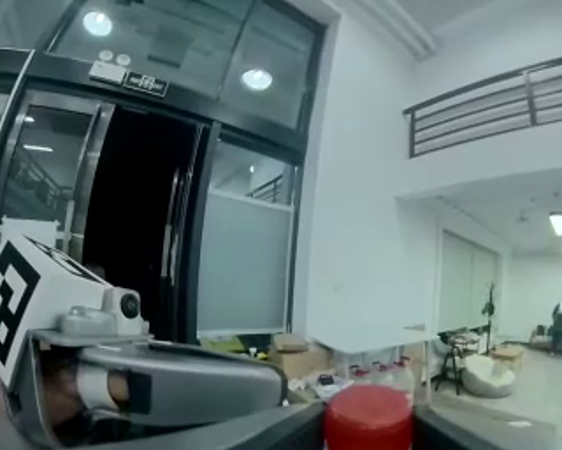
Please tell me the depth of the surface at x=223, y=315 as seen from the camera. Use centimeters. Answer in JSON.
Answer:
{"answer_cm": 234.0}
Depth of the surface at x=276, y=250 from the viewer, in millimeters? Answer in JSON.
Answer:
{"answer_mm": 2639}
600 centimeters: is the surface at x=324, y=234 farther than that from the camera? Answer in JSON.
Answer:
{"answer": false}
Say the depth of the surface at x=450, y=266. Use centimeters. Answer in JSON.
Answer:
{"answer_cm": 381.5}
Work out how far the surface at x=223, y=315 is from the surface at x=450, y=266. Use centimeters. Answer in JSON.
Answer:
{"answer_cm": 369.6}
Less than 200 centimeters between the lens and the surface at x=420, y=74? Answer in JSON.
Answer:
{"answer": false}
